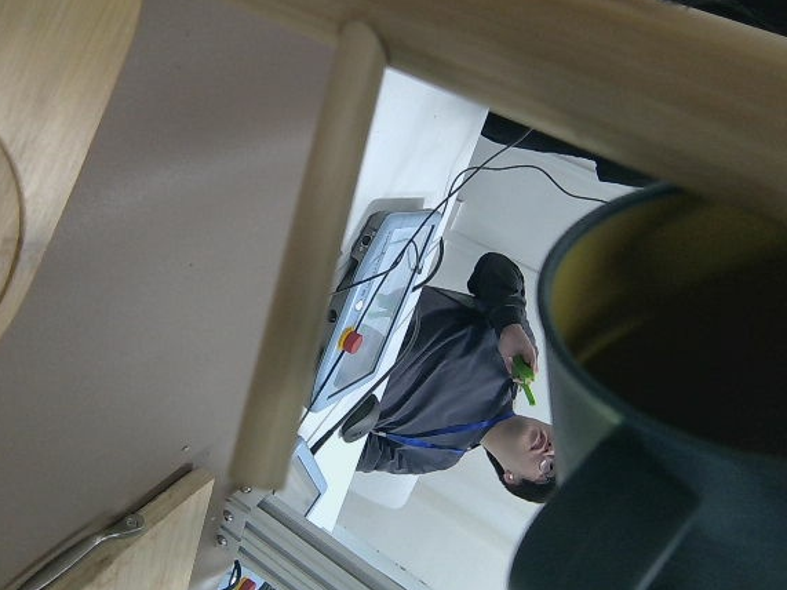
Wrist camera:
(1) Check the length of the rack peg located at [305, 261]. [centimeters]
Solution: Roughly 8.5 cm at its longest.
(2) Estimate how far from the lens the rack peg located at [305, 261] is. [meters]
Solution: Maybe 0.111 m.
